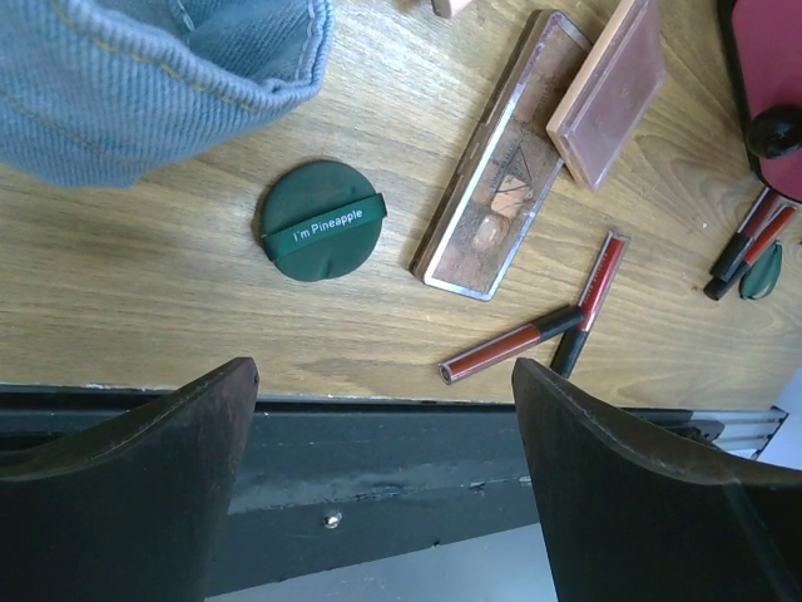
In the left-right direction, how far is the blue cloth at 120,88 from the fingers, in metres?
left 0.033 m
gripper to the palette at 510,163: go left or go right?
right
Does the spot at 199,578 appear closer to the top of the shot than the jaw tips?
no
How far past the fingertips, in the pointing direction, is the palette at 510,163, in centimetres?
11.5 cm
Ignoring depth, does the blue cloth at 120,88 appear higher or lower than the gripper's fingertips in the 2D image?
higher
